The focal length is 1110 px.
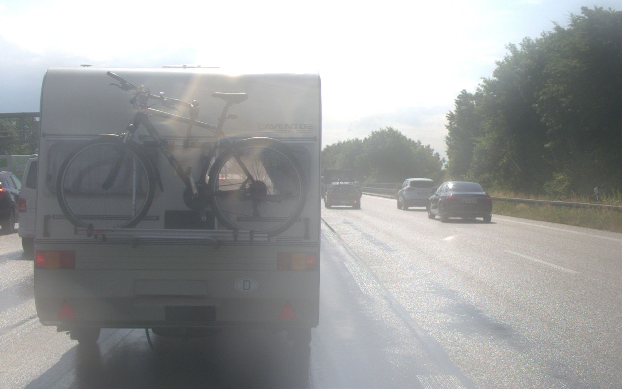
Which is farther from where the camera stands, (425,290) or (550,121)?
(550,121)

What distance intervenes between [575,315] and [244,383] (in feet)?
18.3

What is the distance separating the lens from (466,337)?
1080cm

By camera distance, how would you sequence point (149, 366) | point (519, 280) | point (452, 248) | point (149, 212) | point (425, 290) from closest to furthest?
point (149, 212) < point (149, 366) < point (425, 290) < point (519, 280) < point (452, 248)

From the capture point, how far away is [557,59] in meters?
54.2

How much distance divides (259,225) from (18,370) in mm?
2118

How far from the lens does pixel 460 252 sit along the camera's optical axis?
2337 cm

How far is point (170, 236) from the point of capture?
7.78 meters

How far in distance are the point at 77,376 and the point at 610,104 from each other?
3992cm

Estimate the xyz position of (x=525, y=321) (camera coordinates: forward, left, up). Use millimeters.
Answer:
(11969, -2337, -1402)

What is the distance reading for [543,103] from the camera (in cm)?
6372

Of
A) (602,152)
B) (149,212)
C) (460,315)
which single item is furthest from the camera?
(602,152)

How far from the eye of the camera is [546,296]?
48.2 feet

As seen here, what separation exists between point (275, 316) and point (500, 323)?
436 centimetres

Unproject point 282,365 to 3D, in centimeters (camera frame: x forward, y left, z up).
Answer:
(815, 19, -128)

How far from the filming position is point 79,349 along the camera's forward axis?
319 inches

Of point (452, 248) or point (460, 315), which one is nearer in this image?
point (460, 315)

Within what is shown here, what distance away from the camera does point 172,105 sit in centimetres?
782

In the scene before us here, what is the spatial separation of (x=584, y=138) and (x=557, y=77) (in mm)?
4128

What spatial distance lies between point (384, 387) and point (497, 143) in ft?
231

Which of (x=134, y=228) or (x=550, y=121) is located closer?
(x=134, y=228)

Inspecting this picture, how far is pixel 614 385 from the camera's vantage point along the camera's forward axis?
8287 millimetres

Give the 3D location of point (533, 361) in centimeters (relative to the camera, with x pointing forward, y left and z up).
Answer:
(935, -189, -143)
